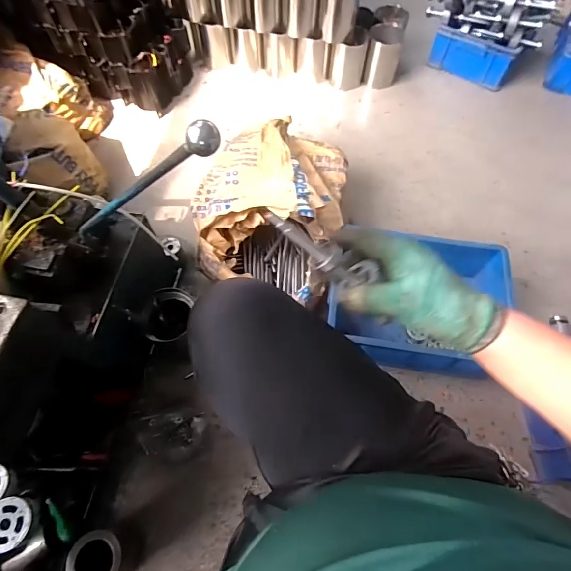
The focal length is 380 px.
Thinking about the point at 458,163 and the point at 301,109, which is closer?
the point at 458,163

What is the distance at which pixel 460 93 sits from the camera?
1.312m

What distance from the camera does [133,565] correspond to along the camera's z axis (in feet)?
2.414

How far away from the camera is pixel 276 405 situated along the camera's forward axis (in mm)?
414

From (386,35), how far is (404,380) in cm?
112.2

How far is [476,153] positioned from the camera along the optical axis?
1.181m

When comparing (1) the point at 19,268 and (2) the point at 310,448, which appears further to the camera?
(1) the point at 19,268

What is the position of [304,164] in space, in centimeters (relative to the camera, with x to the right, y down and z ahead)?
(4.8, -30.4, 94.9)

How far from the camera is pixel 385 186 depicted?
1155mm

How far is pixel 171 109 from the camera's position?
4.203 feet

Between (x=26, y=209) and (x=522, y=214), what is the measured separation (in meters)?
1.205

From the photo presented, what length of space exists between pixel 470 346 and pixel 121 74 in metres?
1.292

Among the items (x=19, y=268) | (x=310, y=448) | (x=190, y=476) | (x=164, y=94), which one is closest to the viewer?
(x=310, y=448)

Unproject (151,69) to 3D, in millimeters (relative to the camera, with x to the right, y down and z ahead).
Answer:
(-416, -671, 1166)

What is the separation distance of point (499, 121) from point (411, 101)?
28.7 cm

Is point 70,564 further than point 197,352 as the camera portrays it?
Yes

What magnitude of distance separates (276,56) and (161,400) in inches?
46.87

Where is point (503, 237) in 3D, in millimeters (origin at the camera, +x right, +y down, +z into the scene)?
(620, -137, 1068)

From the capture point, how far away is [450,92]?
1.313 m

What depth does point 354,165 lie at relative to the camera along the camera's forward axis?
1.189 metres

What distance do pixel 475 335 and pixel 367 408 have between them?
16.5 cm

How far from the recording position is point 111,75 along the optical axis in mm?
1175

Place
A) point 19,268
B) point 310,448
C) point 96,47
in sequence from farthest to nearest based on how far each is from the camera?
point 96,47 > point 19,268 > point 310,448
